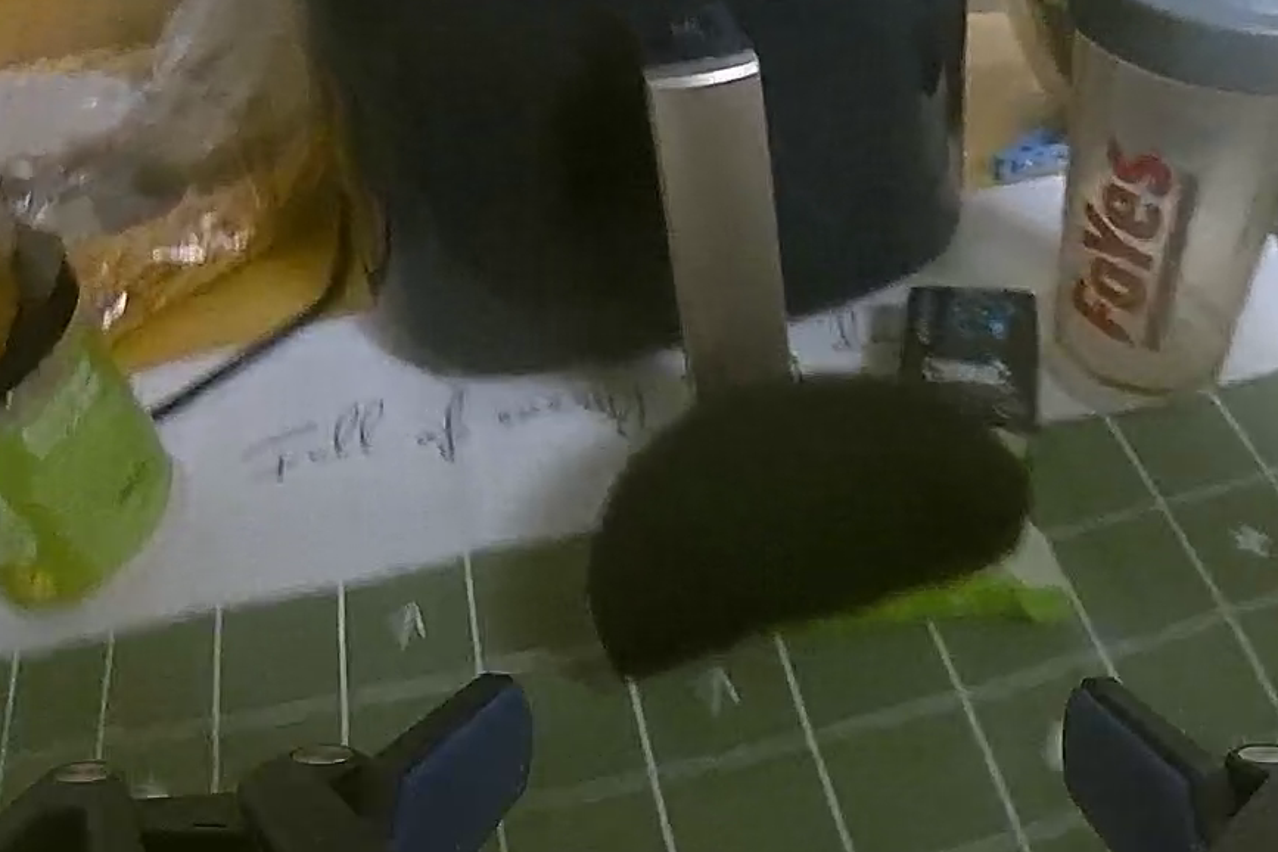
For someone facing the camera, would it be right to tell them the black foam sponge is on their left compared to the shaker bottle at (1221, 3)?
no
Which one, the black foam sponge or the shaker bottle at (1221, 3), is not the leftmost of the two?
the shaker bottle
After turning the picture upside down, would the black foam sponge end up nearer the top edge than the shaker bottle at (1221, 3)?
yes
